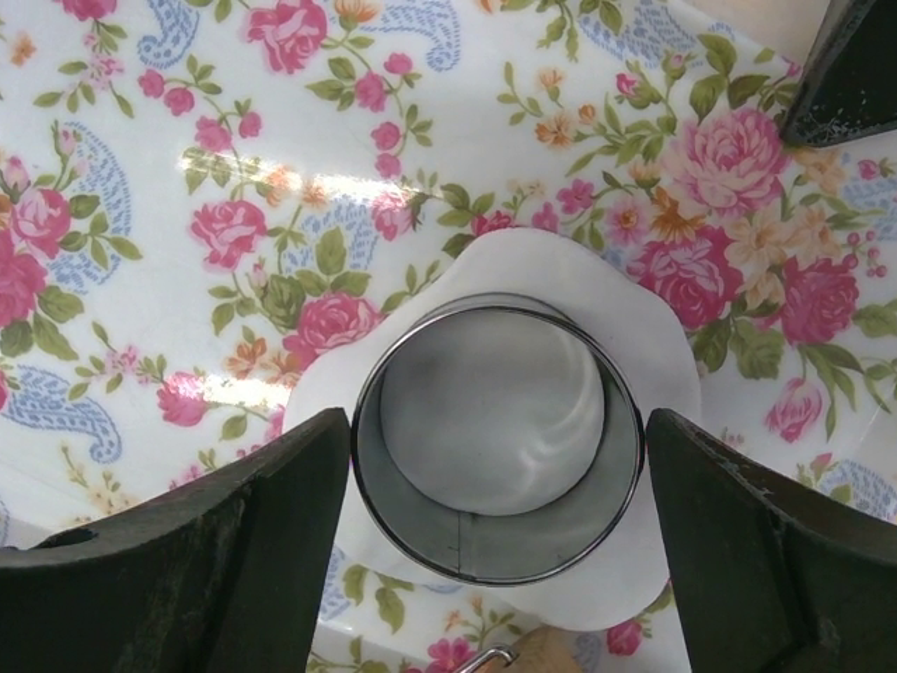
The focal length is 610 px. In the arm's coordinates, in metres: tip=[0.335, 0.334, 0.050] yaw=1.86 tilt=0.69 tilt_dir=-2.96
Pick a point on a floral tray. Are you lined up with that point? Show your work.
Floral tray: at (219, 168)
Going straight down, the gripper lands at: (492, 398)
Gap right in the picture ≈ -0.073 m
Gap up in the picture ≈ 0.062 m
Picture right, in the arm's axes = (cos(yaw), sin(yaw)) = (cos(1.86), sin(1.86)) = (-0.285, 0.958)
Picture up, in the arm's axes = (-sin(yaw), cos(yaw)) = (-0.958, -0.285)
Move = gap right * picture right + gap up * picture up = -0.073 * (-0.285, 0.958) + 0.062 * (-0.958, -0.285) = (-0.039, -0.088) m
New position = tip + move = (0.335, 0.334) + (-0.039, -0.088) = (0.296, 0.246) m
Length of the move = sqrt((-0.039)^2 + (-0.088)^2) = 0.096 m
Lined up (within 0.02 m)? 0.096 >= 0.02, so no
